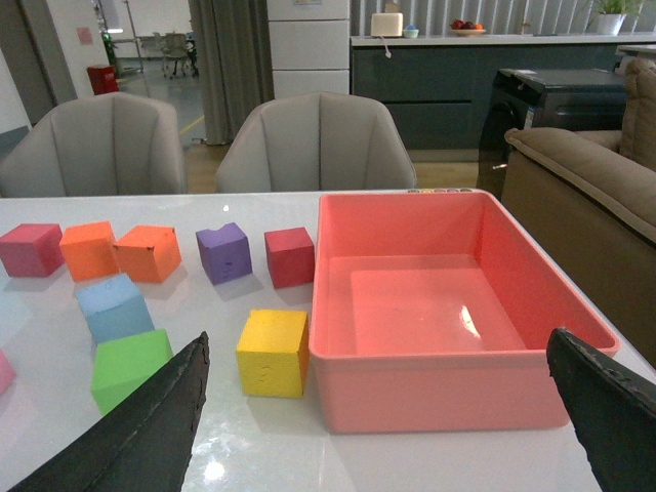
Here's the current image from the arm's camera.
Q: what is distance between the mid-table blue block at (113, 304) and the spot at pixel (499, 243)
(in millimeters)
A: 473 mm
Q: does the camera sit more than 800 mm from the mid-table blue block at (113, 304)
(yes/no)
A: No
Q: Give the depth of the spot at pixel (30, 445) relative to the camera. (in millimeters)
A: 371 mm
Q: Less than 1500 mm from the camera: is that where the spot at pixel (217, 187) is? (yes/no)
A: Yes
